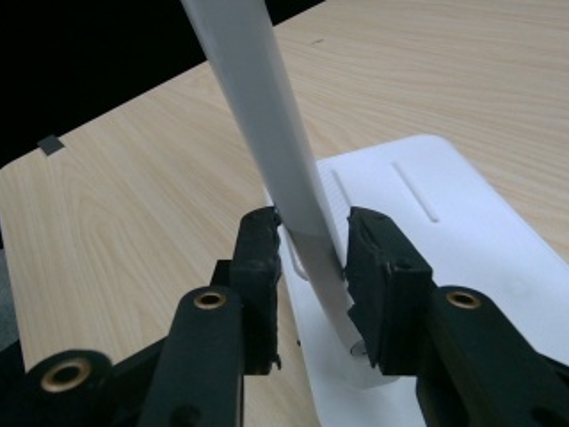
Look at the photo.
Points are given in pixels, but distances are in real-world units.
The distance of point [112, 120] from point [290, 54] is about 21.7 cm.
Of the two, point [496, 70] and point [290, 54], the farther is point [290, 54].
Measured from the camera, point [379, 194] is 23.8 cm away.
